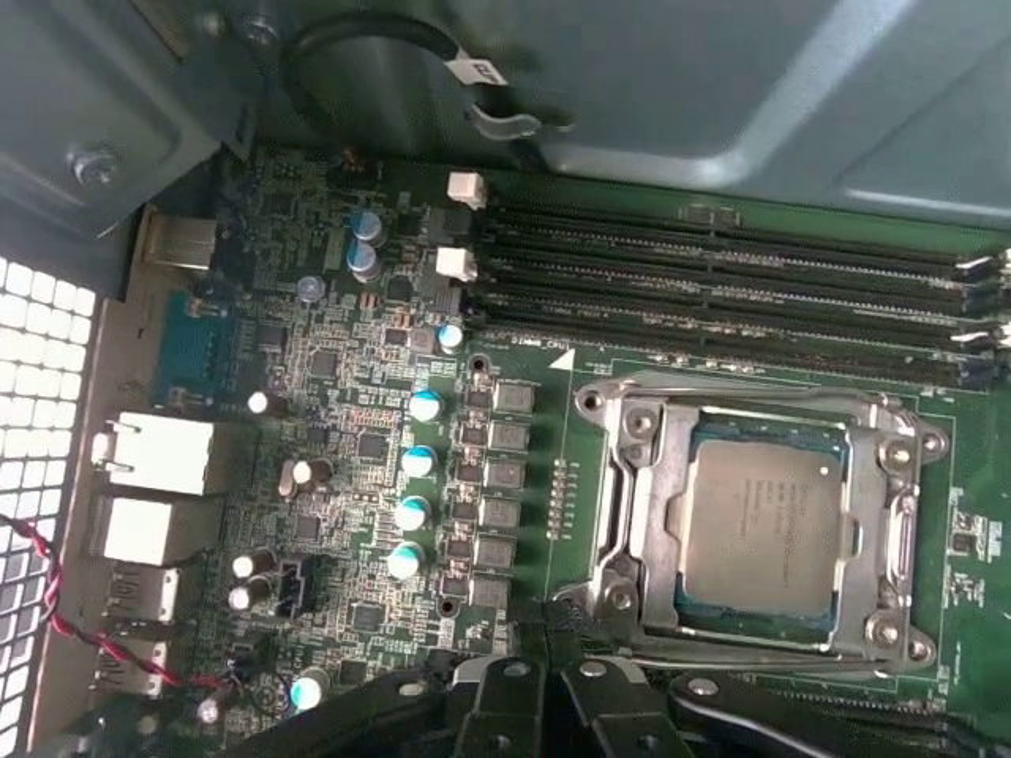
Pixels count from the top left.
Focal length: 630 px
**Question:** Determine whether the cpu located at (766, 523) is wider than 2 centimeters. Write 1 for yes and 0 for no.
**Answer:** 1

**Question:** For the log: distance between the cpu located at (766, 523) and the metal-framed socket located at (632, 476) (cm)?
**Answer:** approximately 3.7 centimeters

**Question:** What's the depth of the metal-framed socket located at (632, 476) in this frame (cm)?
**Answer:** approximately 16.8 centimeters

